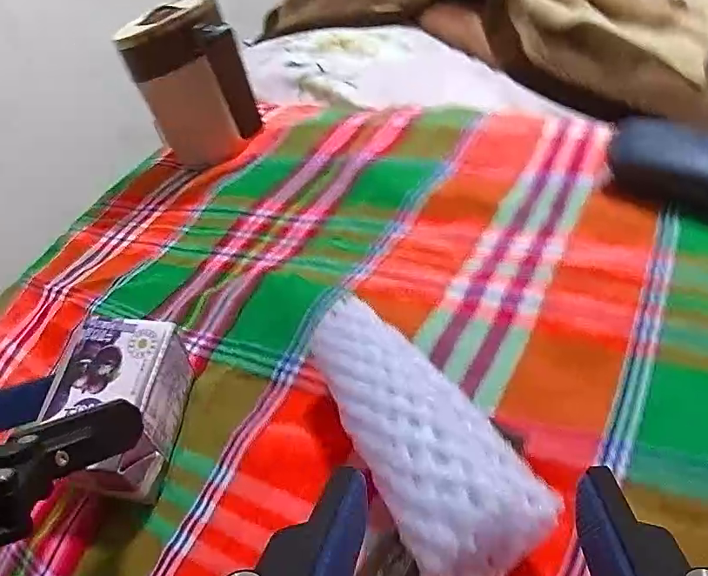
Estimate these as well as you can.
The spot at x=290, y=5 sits 845 mm from the camera.
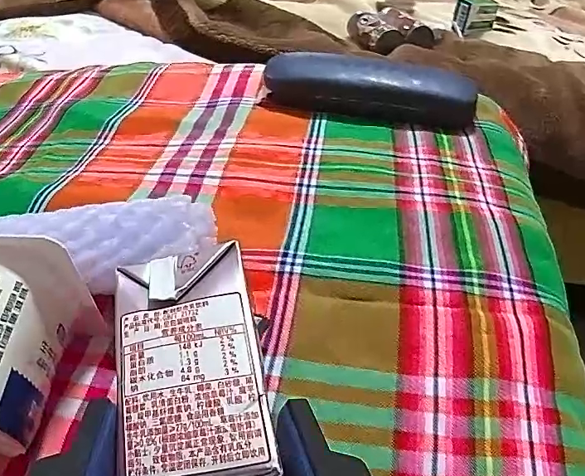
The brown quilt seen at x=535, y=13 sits 897 mm from the camera.
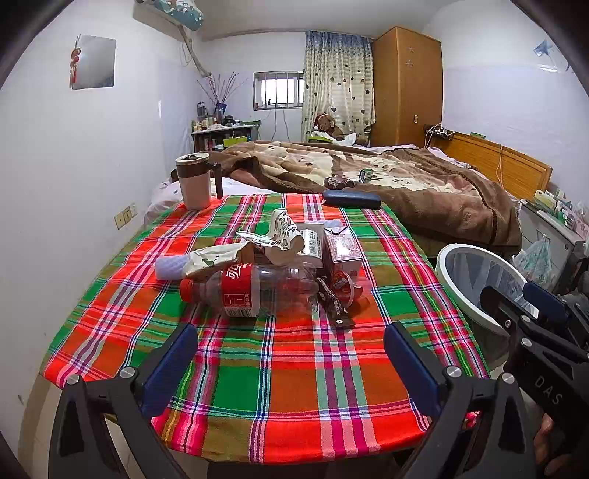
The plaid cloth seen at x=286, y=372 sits 187 mm from the camera.
